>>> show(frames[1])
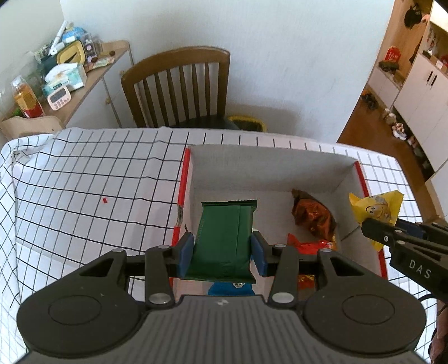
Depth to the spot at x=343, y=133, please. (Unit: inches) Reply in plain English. The spot at x=343, y=133 has a depth from the camera of 66.2 inches.
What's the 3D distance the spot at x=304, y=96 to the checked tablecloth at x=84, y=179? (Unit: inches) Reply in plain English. The Euclidean distance from the spot at x=304, y=96 to the checked tablecloth at x=84, y=179 measures 44.4 inches.
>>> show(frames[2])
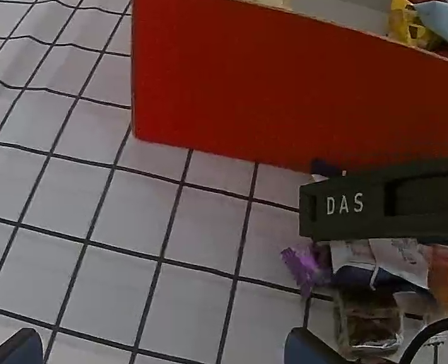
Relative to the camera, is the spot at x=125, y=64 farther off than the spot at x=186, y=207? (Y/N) Y
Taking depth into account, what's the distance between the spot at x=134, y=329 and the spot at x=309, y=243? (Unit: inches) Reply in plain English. A straight line from the spot at x=134, y=329 to the spot at x=309, y=243 would be 3.8 inches long.
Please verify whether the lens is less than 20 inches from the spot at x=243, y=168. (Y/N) Y
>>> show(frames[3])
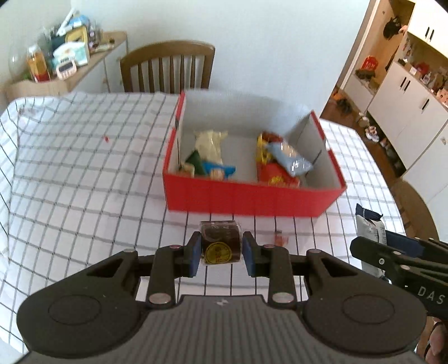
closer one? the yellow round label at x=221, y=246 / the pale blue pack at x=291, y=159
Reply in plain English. Of the yellow round label at x=221, y=246 and the pale blue pack at x=291, y=159, the shallower in depth is the yellow round label.
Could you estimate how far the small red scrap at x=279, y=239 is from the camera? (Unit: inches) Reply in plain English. The camera's distance to the small red scrap at x=279, y=239 comes out to 13.4 inches.
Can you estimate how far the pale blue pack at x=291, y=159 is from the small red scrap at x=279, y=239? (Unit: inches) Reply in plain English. In the real scene, the small red scrap at x=279, y=239 and the pale blue pack at x=291, y=159 are separated by 5.4 inches, point to point.
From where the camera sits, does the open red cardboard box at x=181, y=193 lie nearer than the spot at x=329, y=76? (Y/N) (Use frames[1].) Y
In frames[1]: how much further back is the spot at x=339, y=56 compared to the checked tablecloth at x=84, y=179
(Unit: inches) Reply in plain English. The spot at x=339, y=56 is more remote from the camera than the checked tablecloth at x=84, y=179 by 16.0 inches.
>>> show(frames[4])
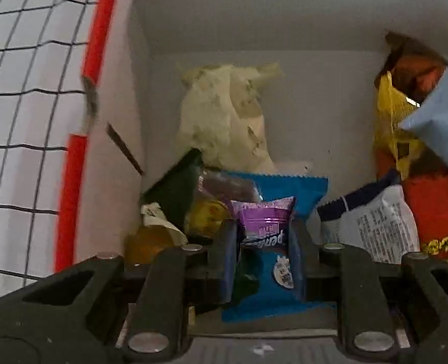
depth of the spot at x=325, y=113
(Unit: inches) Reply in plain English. The z-distance from the camera to the spot at x=325, y=113 is 10.3 inches.
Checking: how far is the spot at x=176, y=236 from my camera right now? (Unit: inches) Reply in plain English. The spot at x=176, y=236 is at a depth of 7.7 inches.
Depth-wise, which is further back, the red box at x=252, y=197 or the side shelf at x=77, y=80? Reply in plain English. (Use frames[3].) Checking the red box at x=252, y=197 against the side shelf at x=77, y=80, the farther from the camera turns out to be the side shelf.
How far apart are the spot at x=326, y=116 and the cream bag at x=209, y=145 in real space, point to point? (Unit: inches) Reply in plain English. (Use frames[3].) Going straight from the spot at x=326, y=116 to the cream bag at x=209, y=145 covers 89.3 inches.
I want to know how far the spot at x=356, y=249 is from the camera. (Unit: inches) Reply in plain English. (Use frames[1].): The depth of the spot at x=356, y=249 is 10.9 inches.
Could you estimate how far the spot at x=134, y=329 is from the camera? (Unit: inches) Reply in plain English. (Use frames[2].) The z-distance from the camera to the spot at x=134, y=329 is 8.2 inches.
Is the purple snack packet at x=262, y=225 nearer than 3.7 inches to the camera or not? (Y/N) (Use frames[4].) N
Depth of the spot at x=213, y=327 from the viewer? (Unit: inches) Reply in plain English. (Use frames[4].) The range from the camera to the spot at x=213, y=327 is 8.6 inches.
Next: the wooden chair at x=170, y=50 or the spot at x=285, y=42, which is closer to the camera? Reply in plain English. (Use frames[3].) In the depth comparison of the wooden chair at x=170, y=50 and the spot at x=285, y=42, the closer one is the wooden chair at x=170, y=50.
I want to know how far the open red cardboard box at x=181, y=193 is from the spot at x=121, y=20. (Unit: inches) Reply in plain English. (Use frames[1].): The open red cardboard box at x=181, y=193 and the spot at x=121, y=20 sit about 38.5 inches from each other.
